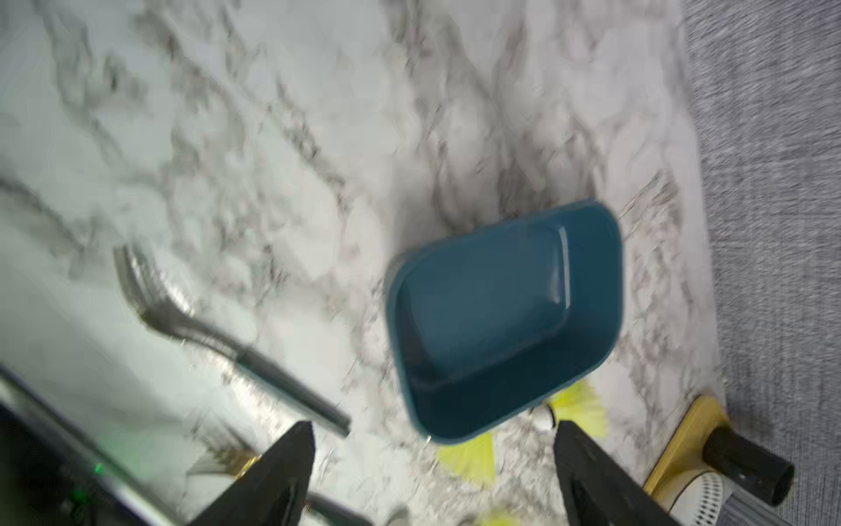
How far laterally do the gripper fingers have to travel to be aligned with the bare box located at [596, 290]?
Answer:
right by 7.2 inches
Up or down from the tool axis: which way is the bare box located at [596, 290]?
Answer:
down
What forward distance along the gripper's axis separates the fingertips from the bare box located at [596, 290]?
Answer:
8.4 inches
